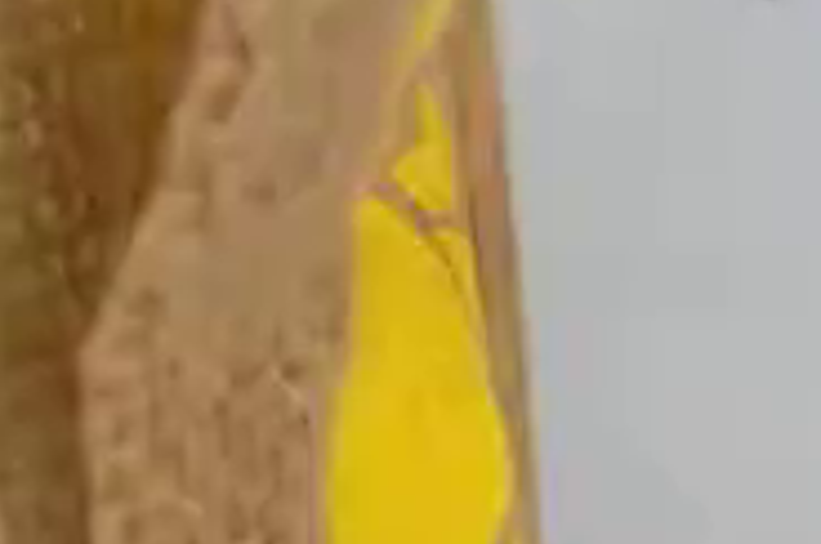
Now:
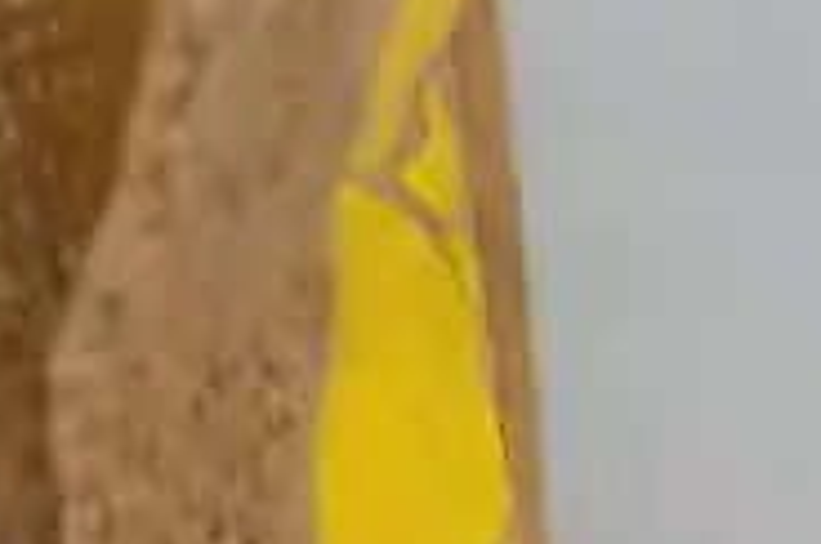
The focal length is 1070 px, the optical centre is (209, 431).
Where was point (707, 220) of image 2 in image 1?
[717, 259]
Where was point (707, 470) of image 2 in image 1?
[715, 522]
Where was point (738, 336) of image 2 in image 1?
[749, 381]
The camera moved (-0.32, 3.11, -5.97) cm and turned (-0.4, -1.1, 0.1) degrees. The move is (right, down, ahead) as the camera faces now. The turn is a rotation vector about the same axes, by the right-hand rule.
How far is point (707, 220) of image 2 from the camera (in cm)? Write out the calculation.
Match in image 1: (717, 259)
Lens distortion: small
With the camera's turn undone = (717, 259) rotated by (0.4, 1.1, -0.1) degrees = (743, 249)
Disparity in x = 743 - 707 = 36 px
Pixels from centre = 743 - 209 = 534 px
Depth = (focal length × move right - pixels from centre × move ahead) / disparity = (1070 × (-0.32) - 534 × (-5.97)) / 36 = (-342.4 - (-3187.98)) / 36 = 2845.58 / 36 = 79.0 cm
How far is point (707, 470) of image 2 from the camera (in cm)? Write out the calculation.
Match in image 1: (715, 522)
Lens distortion: small
With the camera's turn undone = (715, 522) rotated by (0.4, 1.1, -0.1) degrees = (740, 514)
Disparity in y = 514 - 470 = 44 px
Pixels from centre = 514 - 431 = 83 px
Depth = (focal length × move down - pixels from centre × move ahead) / disparity = (1070 × 3.11 - 83 × (-5.97)) / 44 = (3327.7 - (-495.51)) / 44 = 3823.21 / 44 = 86.9 cm
